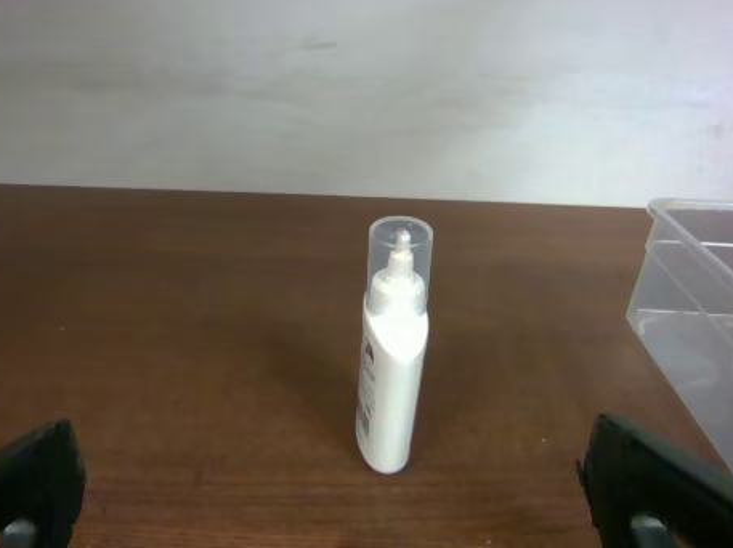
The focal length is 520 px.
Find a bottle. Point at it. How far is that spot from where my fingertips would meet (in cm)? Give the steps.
Where the fingertips would meet: pixel (333, 445), depth ≈ 9.5 cm
Bottle: pixel (395, 318), depth ≈ 24.5 cm
Forward = object depth − fingertip depth = 24.5 − 9.5 = 15.0 cm
Right of the fingertips ≈ 2.7 cm
Down from the fingertips ≈ -0.7 cm
Distance = √(forward² + right² + down²) = √(15.0² + 2.7² + (-0.7)²) = 15.3 cm
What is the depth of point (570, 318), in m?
0.424
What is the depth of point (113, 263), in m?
0.474
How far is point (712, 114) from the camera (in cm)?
56.7
